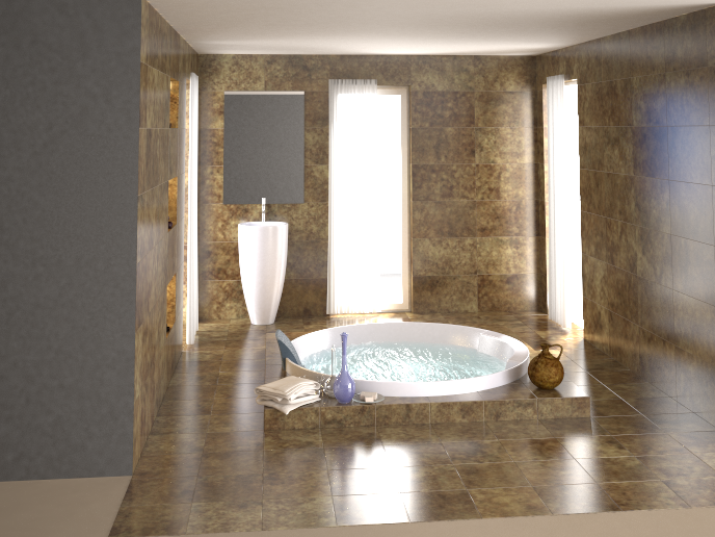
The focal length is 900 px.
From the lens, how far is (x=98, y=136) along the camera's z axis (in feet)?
15.7

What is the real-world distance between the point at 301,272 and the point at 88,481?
13.4 ft

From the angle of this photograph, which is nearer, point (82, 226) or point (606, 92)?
point (82, 226)

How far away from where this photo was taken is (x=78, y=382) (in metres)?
4.96

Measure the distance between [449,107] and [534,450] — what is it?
4.22 m

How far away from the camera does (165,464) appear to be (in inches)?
205

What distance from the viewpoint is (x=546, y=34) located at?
6774 mm

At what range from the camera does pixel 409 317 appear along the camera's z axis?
29.0 feet

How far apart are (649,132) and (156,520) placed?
3987 millimetres

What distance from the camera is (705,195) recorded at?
552 centimetres

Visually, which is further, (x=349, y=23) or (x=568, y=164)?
(x=568, y=164)

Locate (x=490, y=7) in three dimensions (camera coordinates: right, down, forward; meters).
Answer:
(0.80, -1.53, 5.20)

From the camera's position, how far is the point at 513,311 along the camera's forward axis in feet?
29.8

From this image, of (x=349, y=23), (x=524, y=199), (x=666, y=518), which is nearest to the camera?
(x=666, y=518)

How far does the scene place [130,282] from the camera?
16.1 ft

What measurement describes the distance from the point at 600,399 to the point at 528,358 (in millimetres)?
533

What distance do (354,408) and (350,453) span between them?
0.45m

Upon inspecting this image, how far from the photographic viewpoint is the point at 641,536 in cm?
431

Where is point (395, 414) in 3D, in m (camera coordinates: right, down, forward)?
(0.23, 0.85, 5.79)

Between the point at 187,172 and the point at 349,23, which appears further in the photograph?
the point at 187,172

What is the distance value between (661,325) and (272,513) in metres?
3.10

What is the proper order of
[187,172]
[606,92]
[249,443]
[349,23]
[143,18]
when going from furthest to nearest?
1. [187,172]
2. [606,92]
3. [349,23]
4. [249,443]
5. [143,18]

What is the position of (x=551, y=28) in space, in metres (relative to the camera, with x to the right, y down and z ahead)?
(1.42, -1.71, 6.34)
